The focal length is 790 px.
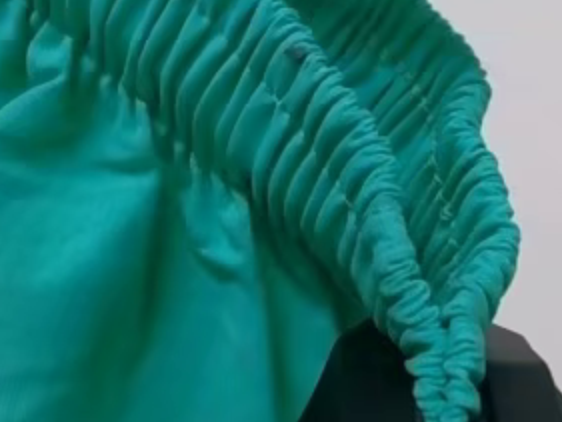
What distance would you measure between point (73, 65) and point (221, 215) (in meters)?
0.03

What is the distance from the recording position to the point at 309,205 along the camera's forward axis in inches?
3.56

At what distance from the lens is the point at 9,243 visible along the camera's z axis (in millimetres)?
101

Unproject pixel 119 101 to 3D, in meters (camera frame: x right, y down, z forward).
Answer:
(-0.021, -0.014, 0.104)

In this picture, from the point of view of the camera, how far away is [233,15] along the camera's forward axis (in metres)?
0.10

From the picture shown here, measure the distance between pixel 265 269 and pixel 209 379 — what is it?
1.6cm

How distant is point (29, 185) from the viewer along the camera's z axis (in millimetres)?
104

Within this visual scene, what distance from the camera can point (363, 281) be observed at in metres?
0.08

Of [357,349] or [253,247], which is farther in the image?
[253,247]

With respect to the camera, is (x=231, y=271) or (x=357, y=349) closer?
(x=357, y=349)

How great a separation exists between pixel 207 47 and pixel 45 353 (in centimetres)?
4.2

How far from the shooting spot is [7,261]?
100 millimetres

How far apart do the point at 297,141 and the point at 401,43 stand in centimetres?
1.9

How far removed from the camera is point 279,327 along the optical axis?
10.0 centimetres

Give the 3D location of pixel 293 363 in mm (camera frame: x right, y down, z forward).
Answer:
(2, 20, 100)

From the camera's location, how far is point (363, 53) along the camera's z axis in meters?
0.10

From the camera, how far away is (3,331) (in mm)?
96

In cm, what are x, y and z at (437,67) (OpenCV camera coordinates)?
(2.0, -1.8, 9.8)

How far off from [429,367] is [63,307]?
50 mm

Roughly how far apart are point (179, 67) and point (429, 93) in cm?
3.1
